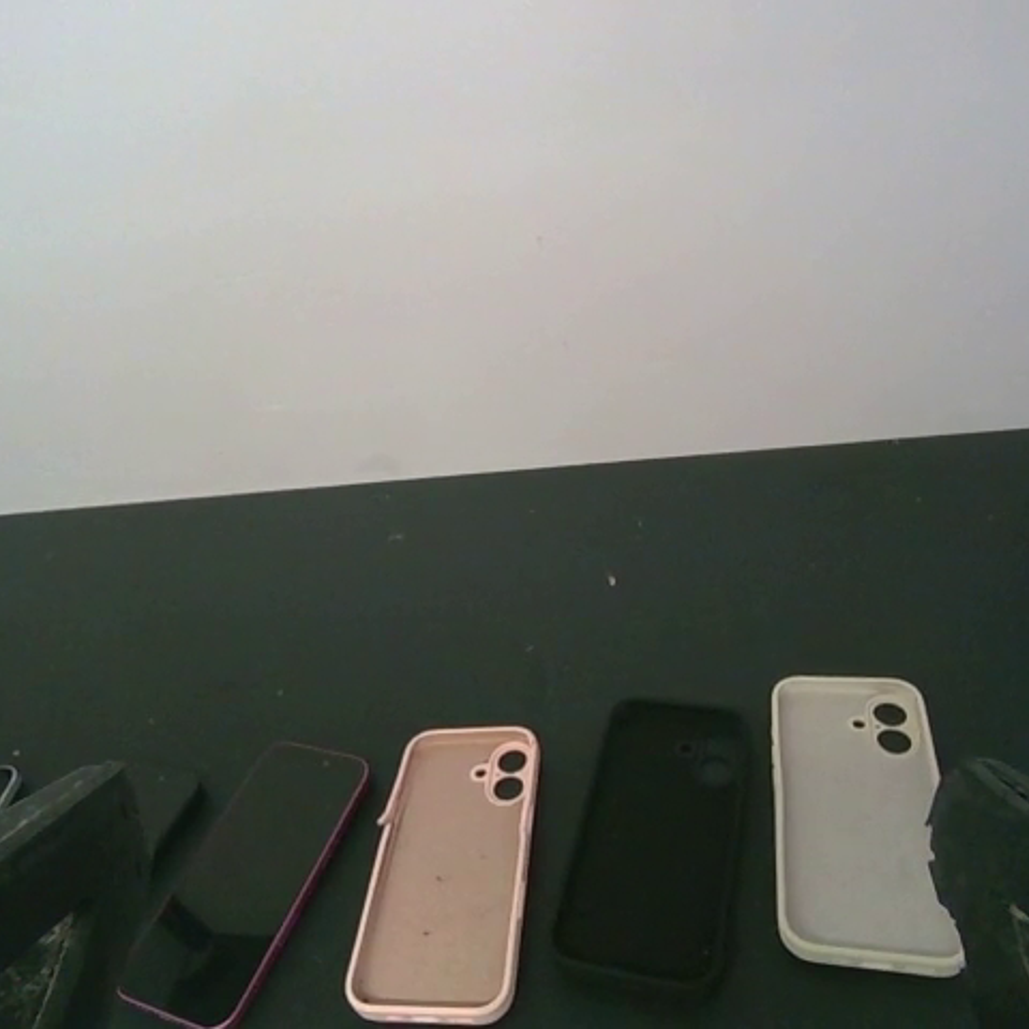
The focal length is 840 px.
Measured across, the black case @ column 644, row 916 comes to three inches.
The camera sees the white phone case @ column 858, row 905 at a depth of fourteen inches.
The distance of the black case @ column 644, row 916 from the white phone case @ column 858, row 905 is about four inches.
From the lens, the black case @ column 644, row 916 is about fifteen inches away.
